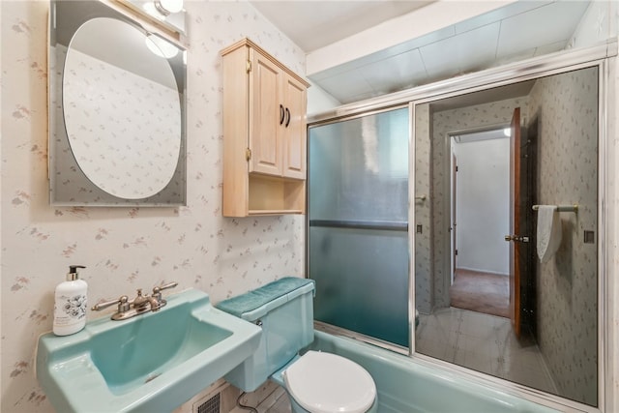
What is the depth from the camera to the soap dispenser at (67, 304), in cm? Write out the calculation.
Edges: (73, 264), (68, 335)
Real size across the view ≈ 22.5 cm
Apparent size = sqrt((73 - 68)^2 + (335 - 264)^2) = 71 px
Focal length ≈ 250 px
Depth = focal length * real size / apparent size = 250 * 22.5 / 71 = 79.2 cm
